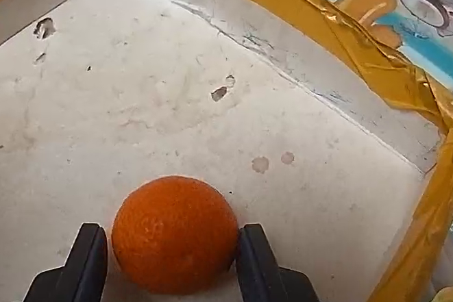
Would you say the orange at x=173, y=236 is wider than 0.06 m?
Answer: no
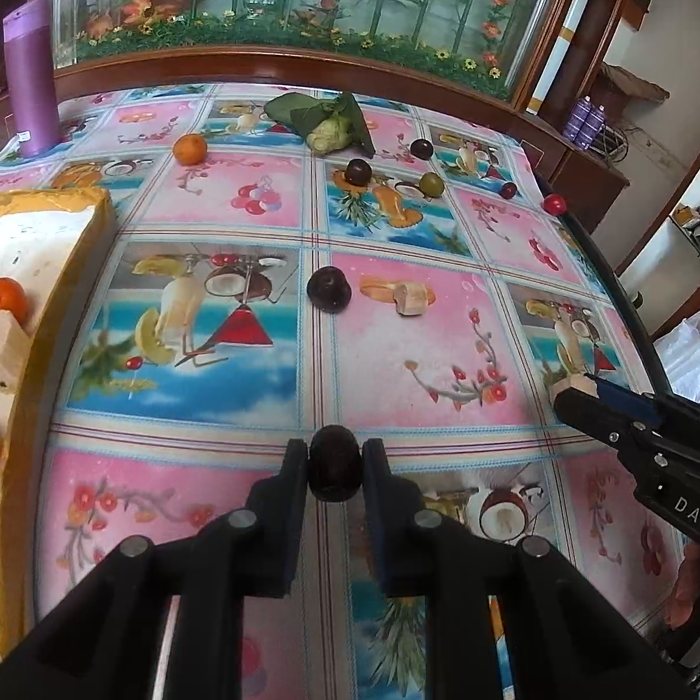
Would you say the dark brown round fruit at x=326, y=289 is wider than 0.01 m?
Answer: yes
